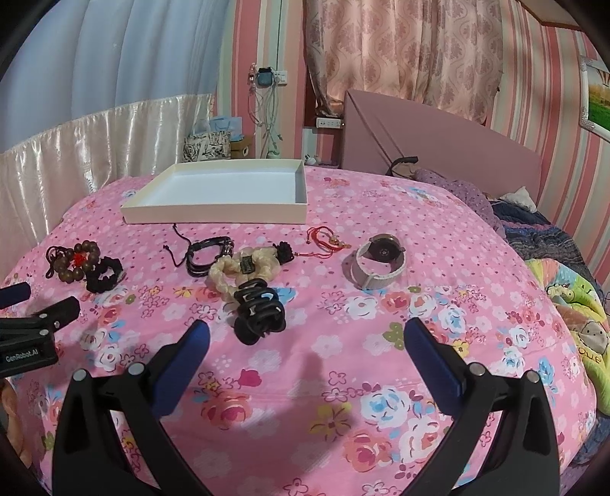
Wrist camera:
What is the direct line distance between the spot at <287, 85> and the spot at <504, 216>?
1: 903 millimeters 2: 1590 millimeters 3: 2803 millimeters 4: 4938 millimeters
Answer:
2
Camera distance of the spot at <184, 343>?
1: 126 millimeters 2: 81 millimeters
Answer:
2
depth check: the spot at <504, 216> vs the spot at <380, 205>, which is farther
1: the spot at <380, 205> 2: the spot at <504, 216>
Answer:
2
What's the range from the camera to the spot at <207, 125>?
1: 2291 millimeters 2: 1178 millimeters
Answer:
2
